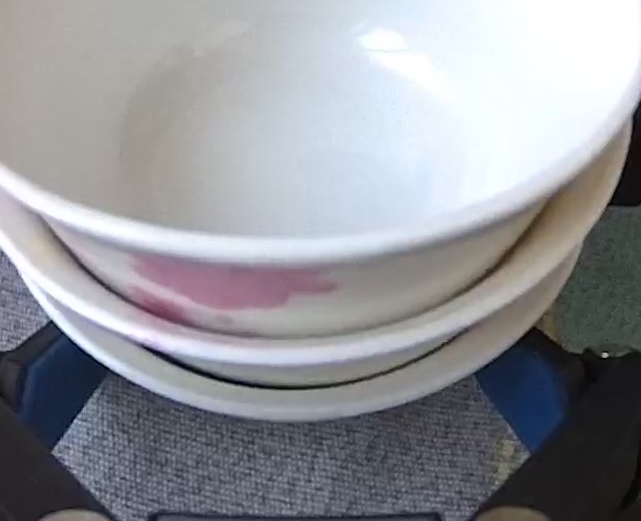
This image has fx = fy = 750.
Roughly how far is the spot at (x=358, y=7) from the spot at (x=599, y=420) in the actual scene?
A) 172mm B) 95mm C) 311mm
B
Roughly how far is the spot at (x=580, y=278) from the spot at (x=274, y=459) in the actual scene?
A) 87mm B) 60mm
A
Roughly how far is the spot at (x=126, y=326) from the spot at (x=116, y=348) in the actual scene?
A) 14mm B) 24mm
A
